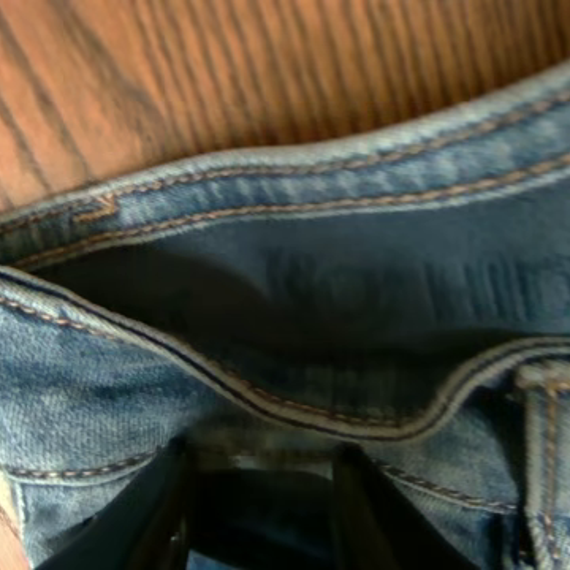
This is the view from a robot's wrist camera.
Is the denim left or right of the gripper, and by how much? Answer in centimeters. Roughly is fine. Use signs: + is right.

3

